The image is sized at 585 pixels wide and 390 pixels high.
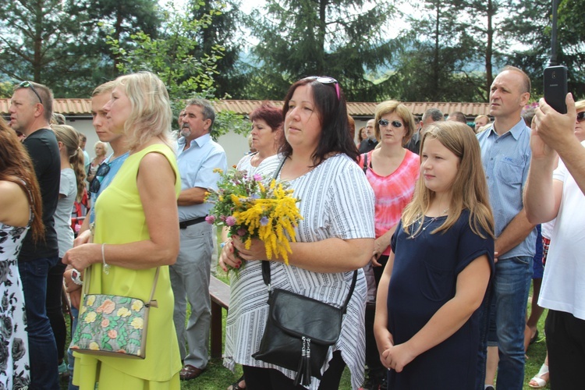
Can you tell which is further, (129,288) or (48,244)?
(48,244)

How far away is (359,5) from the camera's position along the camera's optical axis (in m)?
30.7

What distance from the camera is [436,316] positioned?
8.02 feet

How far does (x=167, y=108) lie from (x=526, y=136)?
2390 millimetres

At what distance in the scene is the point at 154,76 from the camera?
2752mm

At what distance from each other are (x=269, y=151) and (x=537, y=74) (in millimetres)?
33428

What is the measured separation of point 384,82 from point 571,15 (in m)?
10.4

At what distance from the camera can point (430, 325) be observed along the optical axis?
2447 millimetres

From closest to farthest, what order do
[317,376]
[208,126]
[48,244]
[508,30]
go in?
[317,376] → [48,244] → [208,126] → [508,30]

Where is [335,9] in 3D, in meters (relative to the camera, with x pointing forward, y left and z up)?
(30.72, -2.51, 10.76)

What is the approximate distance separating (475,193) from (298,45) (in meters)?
28.4

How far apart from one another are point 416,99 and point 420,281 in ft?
108

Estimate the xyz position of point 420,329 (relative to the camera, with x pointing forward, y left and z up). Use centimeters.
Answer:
(253, -61, -64)

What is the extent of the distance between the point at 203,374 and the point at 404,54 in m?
30.3

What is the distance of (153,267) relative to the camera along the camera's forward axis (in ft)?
8.29

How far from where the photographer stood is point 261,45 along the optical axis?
30.8m

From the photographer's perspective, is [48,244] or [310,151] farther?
[48,244]

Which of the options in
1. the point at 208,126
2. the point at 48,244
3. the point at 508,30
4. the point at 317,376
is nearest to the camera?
the point at 317,376

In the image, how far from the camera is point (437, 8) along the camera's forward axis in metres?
35.8

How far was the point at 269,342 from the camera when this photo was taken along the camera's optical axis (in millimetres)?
2244

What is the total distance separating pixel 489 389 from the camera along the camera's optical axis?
386 cm

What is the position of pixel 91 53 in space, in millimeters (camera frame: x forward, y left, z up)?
(28859, 10957, 7723)

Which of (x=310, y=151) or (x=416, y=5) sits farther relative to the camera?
(x=416, y=5)
